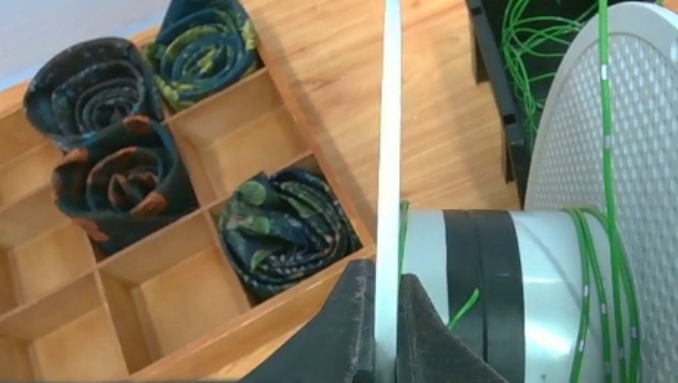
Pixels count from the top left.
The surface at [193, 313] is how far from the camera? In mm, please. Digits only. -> 457
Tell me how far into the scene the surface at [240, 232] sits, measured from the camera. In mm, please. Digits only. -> 399
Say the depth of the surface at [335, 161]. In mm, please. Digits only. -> 490
